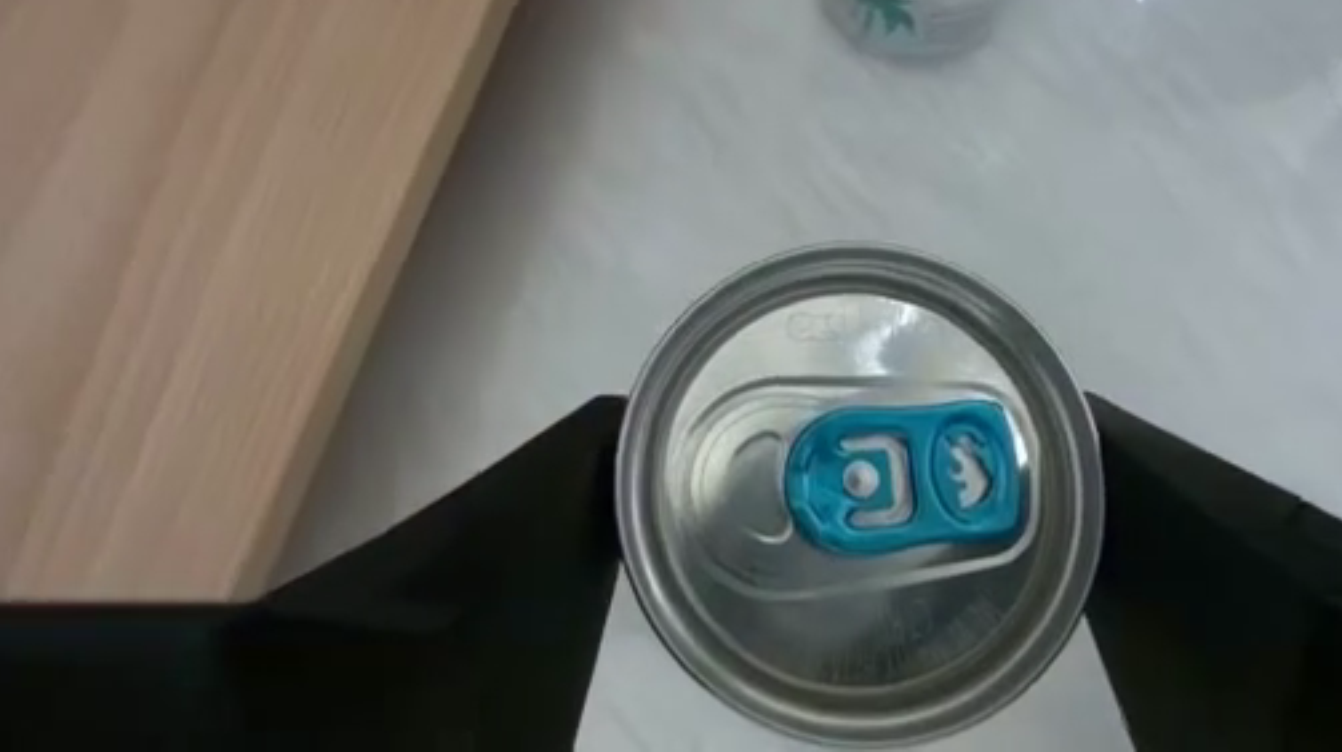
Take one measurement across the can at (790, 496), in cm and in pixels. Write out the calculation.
Actual span ≈ 4.8 cm
Edges: (617, 496), (1100, 496)
Span in the image = 1100 - 617 = 483 px
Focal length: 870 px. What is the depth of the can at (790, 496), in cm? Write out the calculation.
Depth = focal length * actual span / span in the image = 870 * 4.8 / 483 = 8.6 cm
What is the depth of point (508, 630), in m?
0.066
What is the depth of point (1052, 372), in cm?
9.0
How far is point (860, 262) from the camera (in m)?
0.095
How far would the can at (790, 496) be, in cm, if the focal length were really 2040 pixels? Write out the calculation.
Depth = focal length * actual span / span in the image = 2040 * 4.8 / 483 = 20.3 cm
